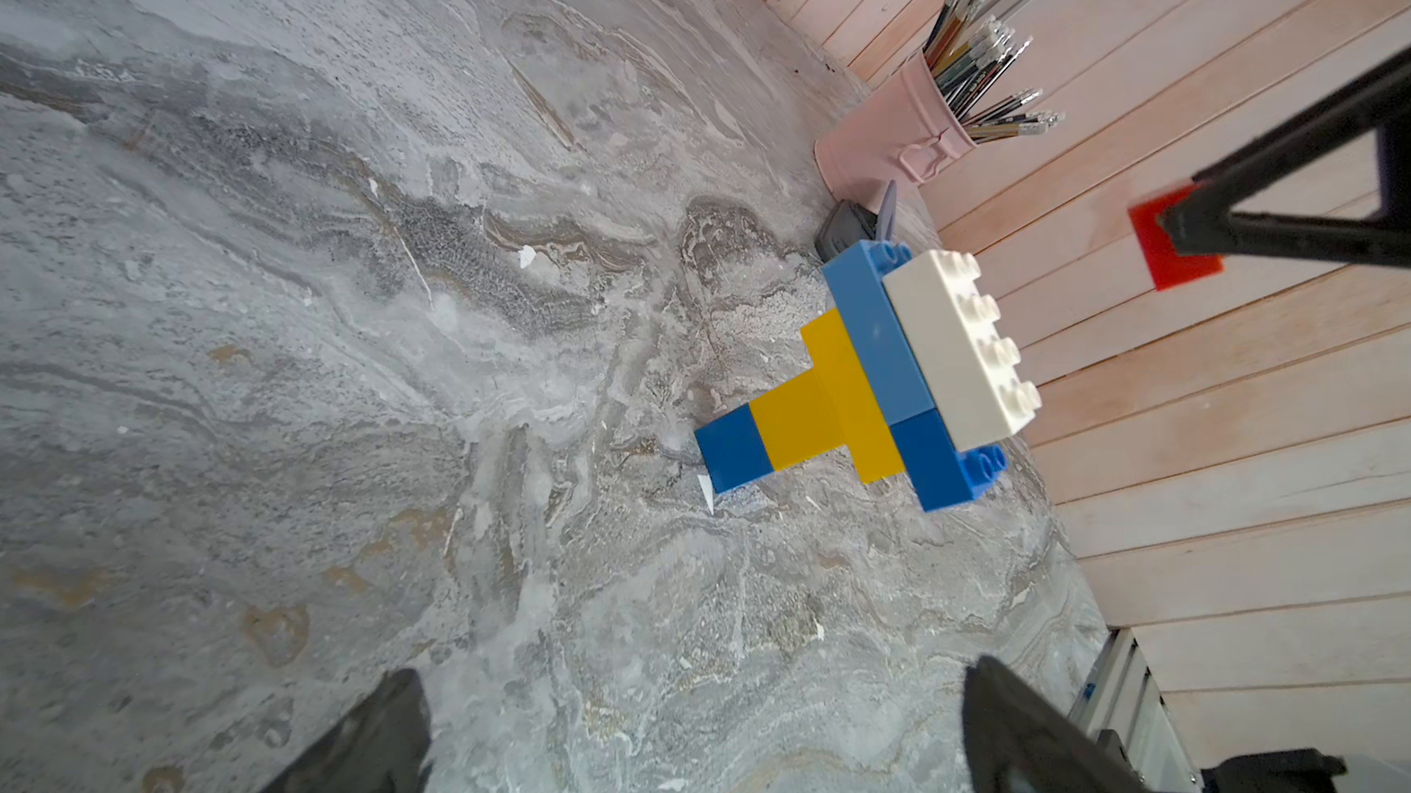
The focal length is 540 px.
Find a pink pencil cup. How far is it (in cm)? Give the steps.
Location: (901, 137)
Opposite edges: (862, 104), (921, 183)
Size in pixels = √((921 - 862)² + (183 - 104)²) = 99 px
Actual size ≈ 8.2 cm
Depth = focal length × actual size / size in pixels = 540 × 8.2 / 99 = 44.7 cm
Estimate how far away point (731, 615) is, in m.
0.24
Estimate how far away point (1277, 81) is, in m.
0.53
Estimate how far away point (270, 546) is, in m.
0.15
